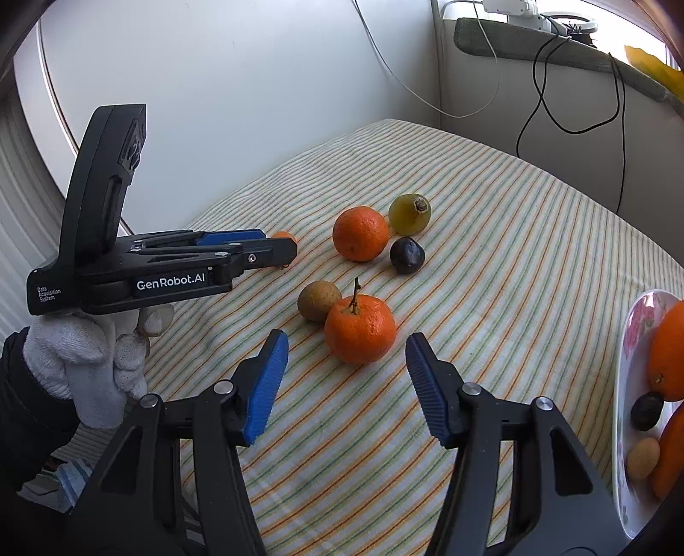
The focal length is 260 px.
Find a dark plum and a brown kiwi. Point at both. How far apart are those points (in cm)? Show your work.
Dark plum: pixel (407, 255), depth ≈ 16.8 cm
Brown kiwi: pixel (319, 300), depth ≈ 15.1 cm
Offset across the image ≈ 6.2 cm
Depth offset = 16.8 − 15.1 = 1.7 cm
Distance = √(offset across the image² + depth offset²) = √(6.2² + 1.7²) = 6.4 cm
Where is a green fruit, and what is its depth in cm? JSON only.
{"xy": [409, 208], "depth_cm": 18.5}
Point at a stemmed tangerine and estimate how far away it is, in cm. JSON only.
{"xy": [360, 328], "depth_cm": 12.3}
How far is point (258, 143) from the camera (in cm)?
29.9
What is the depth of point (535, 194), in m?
0.203
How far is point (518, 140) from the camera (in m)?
0.372
